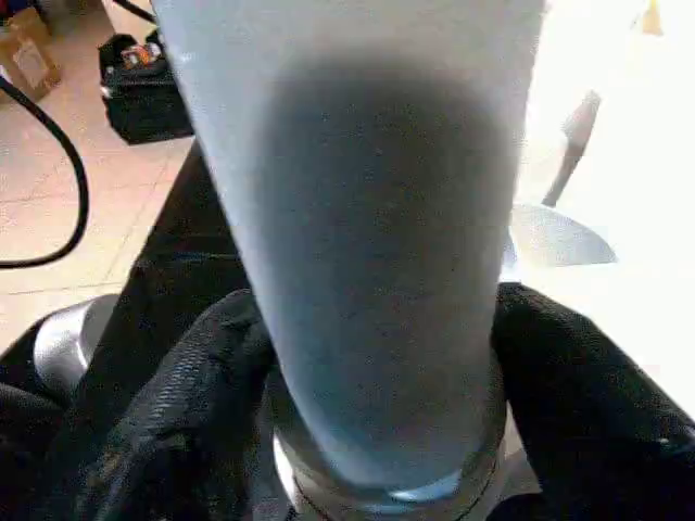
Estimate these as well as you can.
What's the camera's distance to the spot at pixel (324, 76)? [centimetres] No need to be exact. ~4 centimetres
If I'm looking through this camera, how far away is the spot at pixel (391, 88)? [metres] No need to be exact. ~0.04 metres
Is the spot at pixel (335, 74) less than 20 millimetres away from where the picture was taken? nope
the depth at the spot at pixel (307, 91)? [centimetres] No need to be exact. ~5 centimetres
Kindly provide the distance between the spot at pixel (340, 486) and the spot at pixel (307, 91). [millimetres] ~74 millimetres
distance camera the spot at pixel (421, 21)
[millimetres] ~42 millimetres
